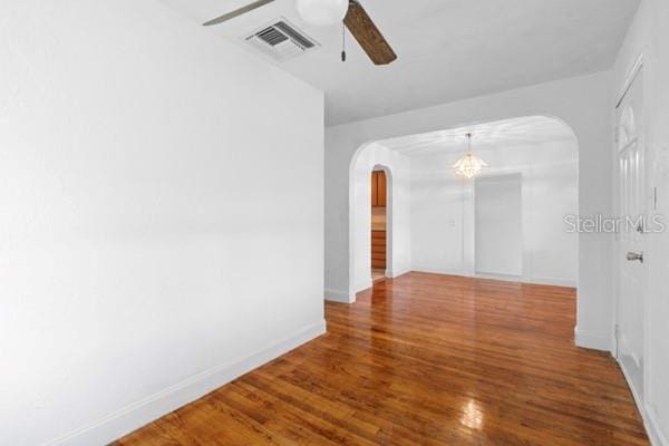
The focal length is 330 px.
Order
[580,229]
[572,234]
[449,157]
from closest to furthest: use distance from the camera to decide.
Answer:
[580,229] → [572,234] → [449,157]

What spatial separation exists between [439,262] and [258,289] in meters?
5.03

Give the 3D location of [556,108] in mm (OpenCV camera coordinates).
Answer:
(2150, -1105, 3146)

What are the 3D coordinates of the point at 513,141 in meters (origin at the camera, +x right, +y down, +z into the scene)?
(3.08, -1.41, 5.60)

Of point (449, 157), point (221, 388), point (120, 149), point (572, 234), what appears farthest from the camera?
point (449, 157)

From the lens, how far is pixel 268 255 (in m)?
2.79

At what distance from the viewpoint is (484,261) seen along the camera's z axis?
6.66 m

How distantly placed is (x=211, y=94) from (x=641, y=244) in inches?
119

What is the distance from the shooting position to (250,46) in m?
2.51

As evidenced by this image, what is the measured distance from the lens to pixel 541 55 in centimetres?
265

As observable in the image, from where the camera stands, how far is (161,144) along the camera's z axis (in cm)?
203

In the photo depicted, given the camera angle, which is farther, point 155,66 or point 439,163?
point 439,163

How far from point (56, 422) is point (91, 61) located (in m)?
1.85

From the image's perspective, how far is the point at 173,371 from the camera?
6.89ft

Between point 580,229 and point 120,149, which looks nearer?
point 120,149

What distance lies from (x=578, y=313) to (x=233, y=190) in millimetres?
3333

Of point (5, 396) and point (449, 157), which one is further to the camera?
point (449, 157)

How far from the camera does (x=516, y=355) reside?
2879 mm

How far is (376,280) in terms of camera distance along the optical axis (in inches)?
241

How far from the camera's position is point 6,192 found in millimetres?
1456

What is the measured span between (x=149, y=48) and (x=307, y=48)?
1.11m

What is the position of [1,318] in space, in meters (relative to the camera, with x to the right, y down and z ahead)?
(-1.48, 0.42, 1.45)

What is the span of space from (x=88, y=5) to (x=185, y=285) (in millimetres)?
1662
